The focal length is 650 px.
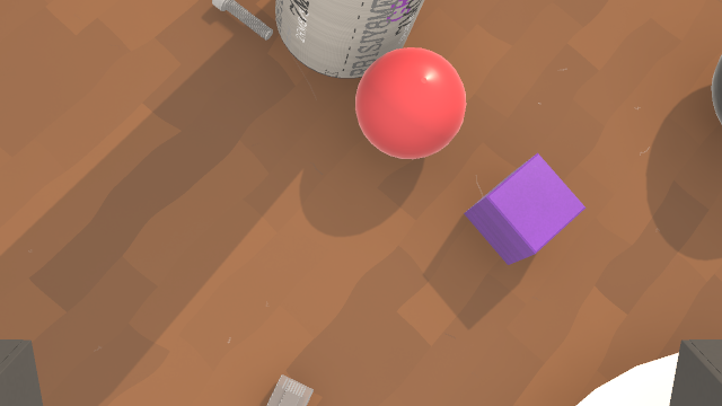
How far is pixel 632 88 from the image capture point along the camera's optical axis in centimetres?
27.4

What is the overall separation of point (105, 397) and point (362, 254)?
0.099 m

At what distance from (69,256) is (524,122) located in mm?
178

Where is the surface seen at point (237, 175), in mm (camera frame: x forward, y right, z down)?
(238, -45, -10)

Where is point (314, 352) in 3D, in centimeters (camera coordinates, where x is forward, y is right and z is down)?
(22.6, -1.6, 5.2)

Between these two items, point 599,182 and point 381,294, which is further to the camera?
point 599,182

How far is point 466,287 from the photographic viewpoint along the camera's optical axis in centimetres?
24.1

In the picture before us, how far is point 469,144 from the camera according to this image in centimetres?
25.5

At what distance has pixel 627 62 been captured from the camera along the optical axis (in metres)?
0.276

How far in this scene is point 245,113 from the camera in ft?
0.801

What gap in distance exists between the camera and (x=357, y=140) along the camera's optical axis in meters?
0.248

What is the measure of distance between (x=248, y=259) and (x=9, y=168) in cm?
8.9

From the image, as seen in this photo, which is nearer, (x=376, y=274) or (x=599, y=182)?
(x=376, y=274)

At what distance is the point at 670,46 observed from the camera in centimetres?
28.2

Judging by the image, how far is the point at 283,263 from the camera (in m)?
0.233

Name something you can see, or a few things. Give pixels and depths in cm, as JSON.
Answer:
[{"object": "ball", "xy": [411, 103], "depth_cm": 21.4}, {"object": "block", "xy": [525, 211], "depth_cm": 22.4}, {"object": "bolt", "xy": [244, 17], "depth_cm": 24.8}]

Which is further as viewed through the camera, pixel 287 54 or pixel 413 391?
pixel 287 54

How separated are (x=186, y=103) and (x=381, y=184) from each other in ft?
0.259
